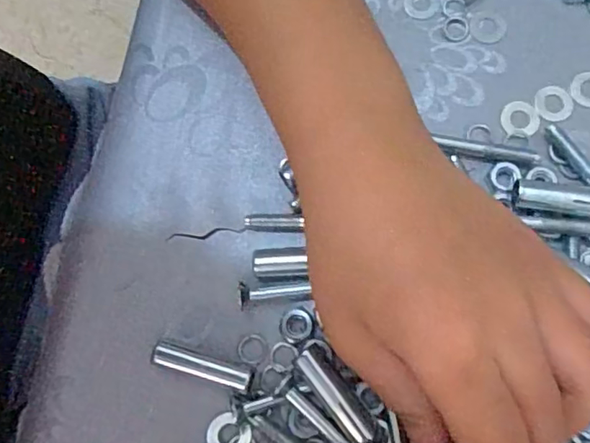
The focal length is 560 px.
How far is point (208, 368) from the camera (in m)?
0.215
